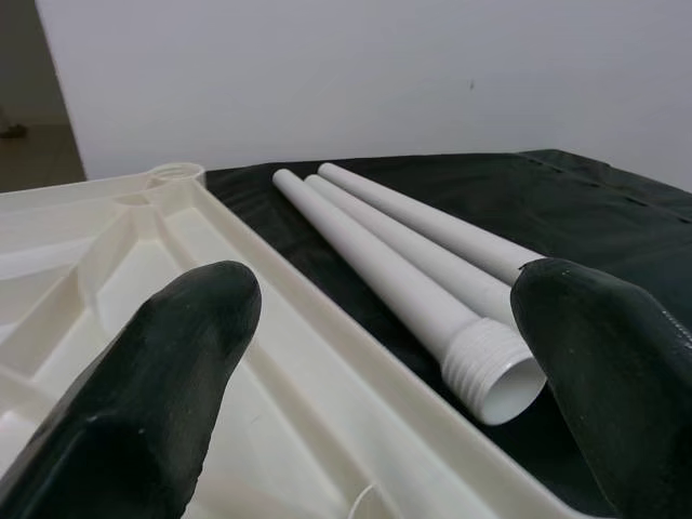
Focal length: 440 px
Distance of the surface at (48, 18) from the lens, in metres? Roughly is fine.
0.42 m
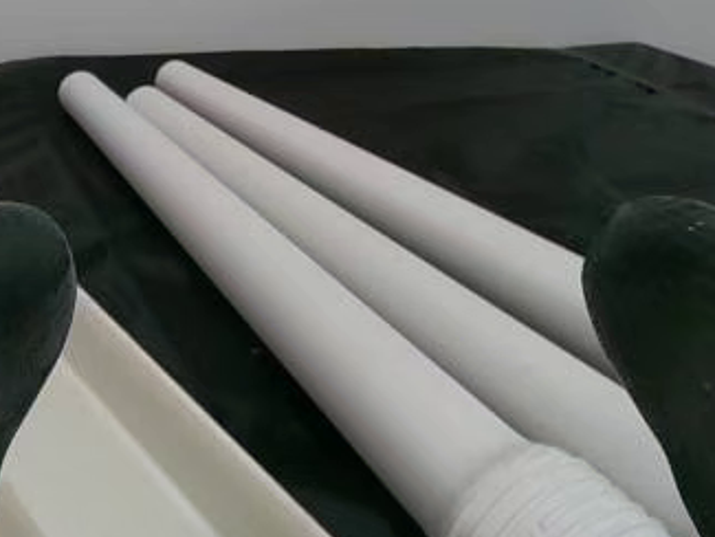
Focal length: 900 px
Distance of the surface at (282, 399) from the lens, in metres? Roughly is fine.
0.30 m
